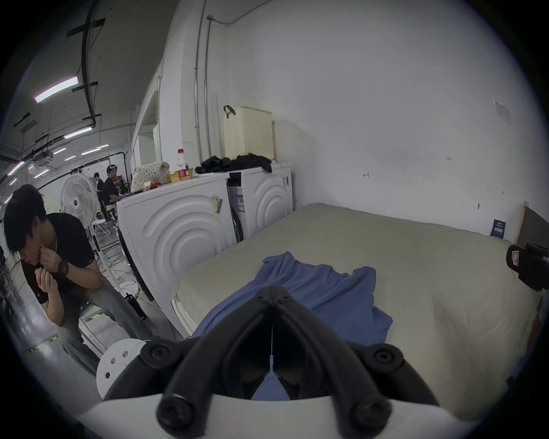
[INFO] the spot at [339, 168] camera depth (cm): 116.4
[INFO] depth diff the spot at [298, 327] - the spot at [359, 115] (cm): -85.1
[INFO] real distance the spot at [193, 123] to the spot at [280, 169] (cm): 108.0
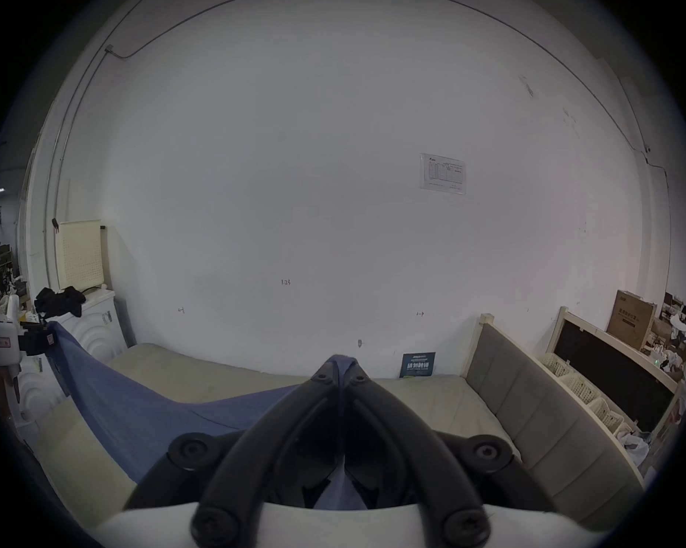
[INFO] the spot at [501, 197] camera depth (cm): 79.5
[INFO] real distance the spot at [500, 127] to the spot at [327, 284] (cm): 121.8
